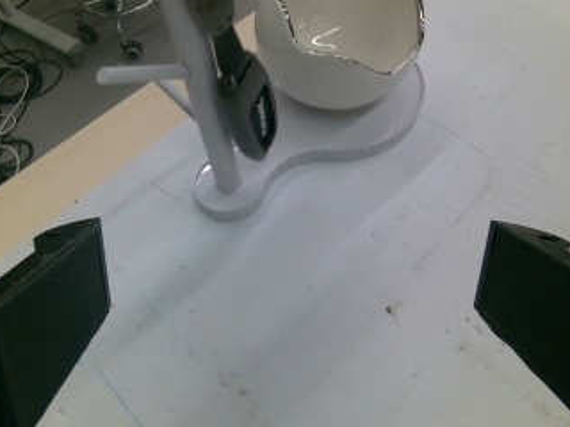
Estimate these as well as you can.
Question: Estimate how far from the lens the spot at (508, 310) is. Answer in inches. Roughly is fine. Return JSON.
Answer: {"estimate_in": 4}

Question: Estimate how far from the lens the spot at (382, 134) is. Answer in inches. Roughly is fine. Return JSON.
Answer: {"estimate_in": 13}

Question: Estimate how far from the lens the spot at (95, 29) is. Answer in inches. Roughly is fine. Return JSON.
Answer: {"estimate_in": 58}

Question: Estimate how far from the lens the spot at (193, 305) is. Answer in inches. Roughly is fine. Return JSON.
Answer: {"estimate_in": 11}

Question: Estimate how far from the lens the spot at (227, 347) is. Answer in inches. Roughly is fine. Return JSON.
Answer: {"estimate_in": 10}

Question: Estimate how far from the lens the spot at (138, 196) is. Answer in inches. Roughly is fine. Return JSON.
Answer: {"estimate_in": 13}

